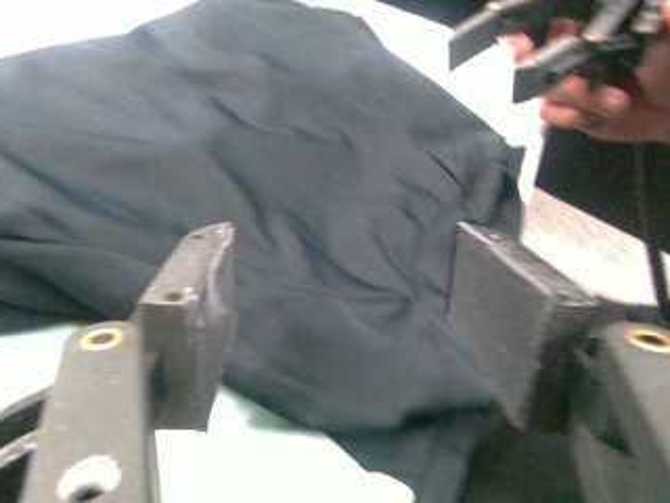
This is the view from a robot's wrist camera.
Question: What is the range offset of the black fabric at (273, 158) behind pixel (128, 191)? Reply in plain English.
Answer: Relative to the camera, the black fabric at (273, 158) is deeper than pixel (128, 191) by 1.8 inches.

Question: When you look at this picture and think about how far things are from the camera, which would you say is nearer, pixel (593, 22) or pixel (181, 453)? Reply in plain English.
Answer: Weighing pixel (593, 22) against pixel (181, 453) for camera distance, the nearer is pixel (181, 453).

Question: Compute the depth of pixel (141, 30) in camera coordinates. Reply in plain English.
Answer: Seen from the camera, pixel (141, 30) lies at a depth of 10.7 inches.

